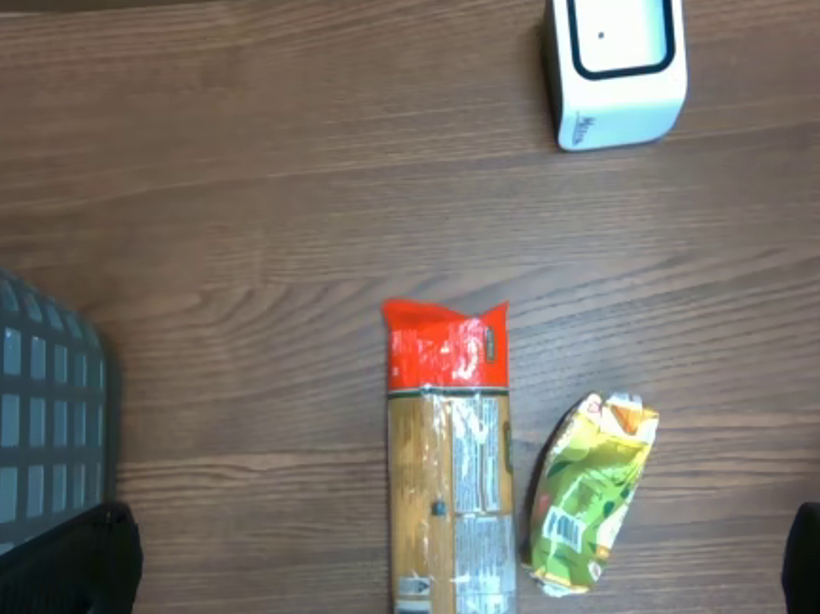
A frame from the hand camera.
Operator: I'm aiming for the green packet at [597, 453]: left or right from here?
(a) right (b) left
Robot: (a) right
Operator: How far is the green packet at [597, 453] in front of your fingers, counting only the direction they point?
(a) 10.0 inches (b) 6.2 inches (c) 25.5 inches (d) 15.9 inches
Robot: (a) 10.0 inches
